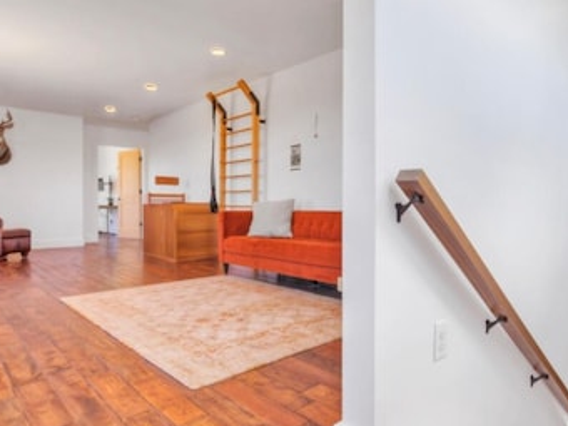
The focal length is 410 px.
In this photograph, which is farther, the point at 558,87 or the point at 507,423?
the point at 558,87

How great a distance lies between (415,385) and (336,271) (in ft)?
7.29

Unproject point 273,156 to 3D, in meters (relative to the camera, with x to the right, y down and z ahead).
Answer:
(-0.08, -0.77, 5.66)

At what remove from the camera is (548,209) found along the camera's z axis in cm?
202

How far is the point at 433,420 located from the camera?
134 cm

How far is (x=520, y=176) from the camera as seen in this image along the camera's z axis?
1.78 m

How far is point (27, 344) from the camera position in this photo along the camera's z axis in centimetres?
260

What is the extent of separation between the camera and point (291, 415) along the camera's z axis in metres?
1.62

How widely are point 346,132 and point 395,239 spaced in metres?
0.36

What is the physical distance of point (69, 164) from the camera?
8313mm

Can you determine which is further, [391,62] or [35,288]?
[35,288]

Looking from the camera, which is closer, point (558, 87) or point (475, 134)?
point (475, 134)

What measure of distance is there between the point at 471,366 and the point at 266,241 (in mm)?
2991

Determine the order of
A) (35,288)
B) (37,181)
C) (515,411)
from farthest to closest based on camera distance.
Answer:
(37,181), (35,288), (515,411)

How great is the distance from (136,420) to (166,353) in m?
0.72

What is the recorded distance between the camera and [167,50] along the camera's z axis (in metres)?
4.82

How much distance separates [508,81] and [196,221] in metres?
4.91

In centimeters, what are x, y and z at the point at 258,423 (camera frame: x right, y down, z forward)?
(-8, 80, 157)

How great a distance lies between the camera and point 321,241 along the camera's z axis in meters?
4.21

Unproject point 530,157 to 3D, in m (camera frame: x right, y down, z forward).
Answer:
(1.24, -0.27, 1.85)

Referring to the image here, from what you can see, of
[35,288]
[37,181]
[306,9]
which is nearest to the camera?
[306,9]

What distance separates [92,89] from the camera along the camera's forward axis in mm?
6451

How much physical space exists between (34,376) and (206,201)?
512 cm
